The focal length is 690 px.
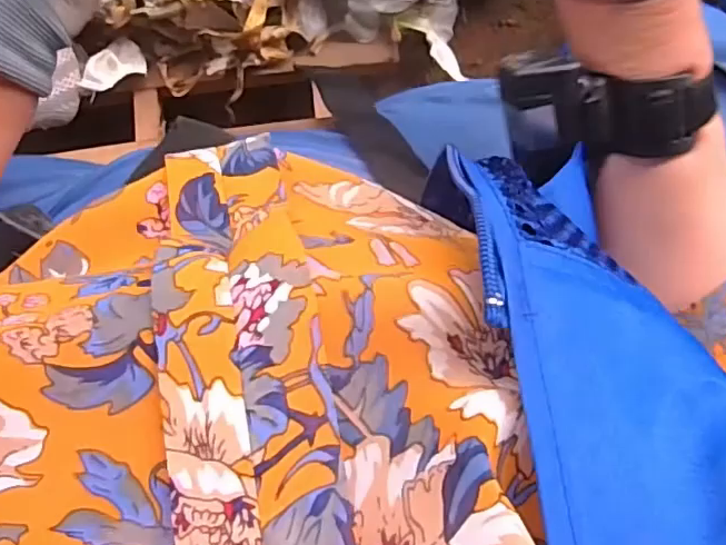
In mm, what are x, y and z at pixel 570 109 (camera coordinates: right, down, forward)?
(90, -70, 281)

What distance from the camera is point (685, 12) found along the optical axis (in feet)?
0.856

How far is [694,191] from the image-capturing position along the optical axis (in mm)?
283

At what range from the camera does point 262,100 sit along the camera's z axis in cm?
55.8

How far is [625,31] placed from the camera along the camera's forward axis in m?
0.270

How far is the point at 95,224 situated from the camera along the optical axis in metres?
0.227

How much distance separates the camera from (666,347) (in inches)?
6.68

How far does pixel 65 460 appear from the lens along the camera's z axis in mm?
145

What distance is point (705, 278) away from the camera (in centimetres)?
28.9

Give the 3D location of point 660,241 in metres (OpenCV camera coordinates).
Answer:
(0.135, -0.013, 0.291)

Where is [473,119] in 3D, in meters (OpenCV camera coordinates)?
(0.060, -0.083, 0.364)

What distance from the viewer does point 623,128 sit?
0.284 m
